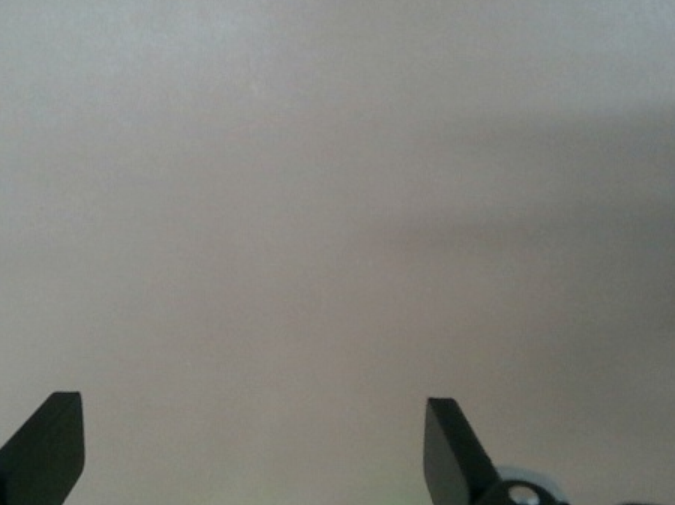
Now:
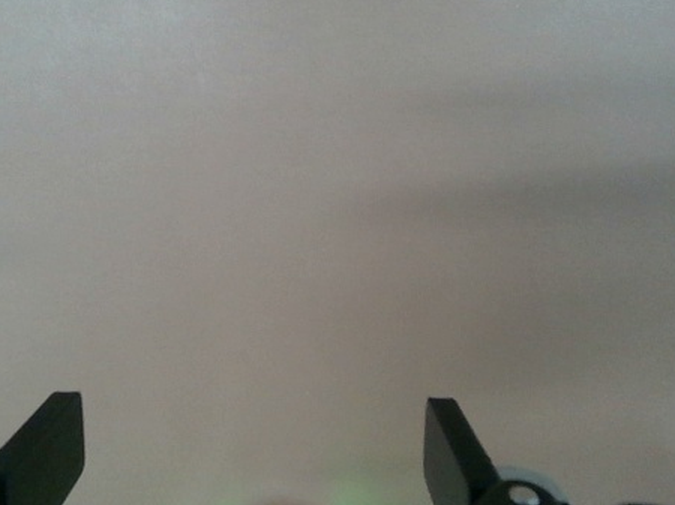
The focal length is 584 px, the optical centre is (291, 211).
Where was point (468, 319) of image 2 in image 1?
[516, 341]
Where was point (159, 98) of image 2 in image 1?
[213, 106]
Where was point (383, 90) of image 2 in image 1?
[435, 104]
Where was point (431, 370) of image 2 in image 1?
[475, 392]
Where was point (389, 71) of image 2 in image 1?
[442, 85]
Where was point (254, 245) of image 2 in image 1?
[299, 255]
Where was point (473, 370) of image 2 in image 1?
[519, 394]
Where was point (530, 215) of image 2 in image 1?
[583, 235]
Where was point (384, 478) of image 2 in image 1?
[423, 502]
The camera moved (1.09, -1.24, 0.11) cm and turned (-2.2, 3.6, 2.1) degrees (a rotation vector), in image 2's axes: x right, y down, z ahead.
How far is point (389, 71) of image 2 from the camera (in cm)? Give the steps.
Match in image 1: (442, 85)
Lens distortion: small
Without the rotation = (442, 85) rotated by (2.2, -3.6, -2.1) degrees = (400, 58)
Shift in y = 58 - 71 = -13 px
Pixels from centre = 58 - 211 = -153 px
Depth = (focal length · move down - pixels from centre · move ahead) / shift = (584 · (-1.24) - (-153) · 0.11) / (-13) = (-724.16 - (-16.83)) / (-13) = -707.33 / (-13) = 54.4 cm
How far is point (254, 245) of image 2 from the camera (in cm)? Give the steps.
Match in image 1: (299, 255)
Lens distortion: small
Without the rotation = (299, 255) rotated by (2.2, -3.6, -2.1) degrees = (264, 233)
Shift in y = 233 - 245 = -12 px
Pixels from centre = 233 - 211 = 22 px
Depth = (focal length · move down - pixels from centre · move ahead) / shift = (584 · (-1.24) - 22 · 0.11) / (-12) = (-724.16 - 2.42) / (-12) = -726.58 / (-12) = 60.5 cm
